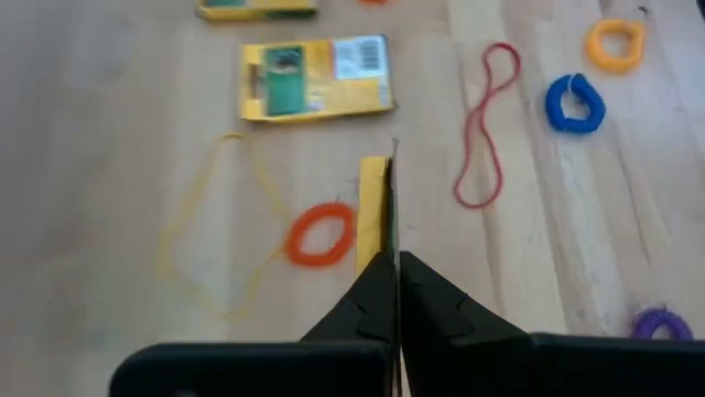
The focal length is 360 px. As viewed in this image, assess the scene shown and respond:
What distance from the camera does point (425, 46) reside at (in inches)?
12.07

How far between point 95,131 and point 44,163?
0.140ft

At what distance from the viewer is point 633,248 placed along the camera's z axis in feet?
0.868

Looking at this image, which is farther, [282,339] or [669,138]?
[669,138]

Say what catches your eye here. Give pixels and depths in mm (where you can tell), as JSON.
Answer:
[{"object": "flat packet", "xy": [316, 78], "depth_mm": 291}, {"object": "orange ring", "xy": [321, 234]}]

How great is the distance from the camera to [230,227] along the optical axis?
0.260 m

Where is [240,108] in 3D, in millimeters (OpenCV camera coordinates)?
(-92, -75, 285)

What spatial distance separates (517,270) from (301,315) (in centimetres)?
15.8

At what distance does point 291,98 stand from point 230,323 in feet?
0.570

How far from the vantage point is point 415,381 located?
7.9cm

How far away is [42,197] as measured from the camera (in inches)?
10.29

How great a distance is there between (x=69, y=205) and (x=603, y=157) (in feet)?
1.354

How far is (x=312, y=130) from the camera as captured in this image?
0.282 metres

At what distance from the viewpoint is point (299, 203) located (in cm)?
26.6

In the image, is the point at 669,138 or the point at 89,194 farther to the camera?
the point at 669,138

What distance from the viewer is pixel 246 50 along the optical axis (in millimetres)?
298

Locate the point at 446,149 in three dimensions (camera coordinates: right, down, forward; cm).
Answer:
(7.2, -4.2, 28.1)

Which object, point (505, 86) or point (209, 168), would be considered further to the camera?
point (505, 86)
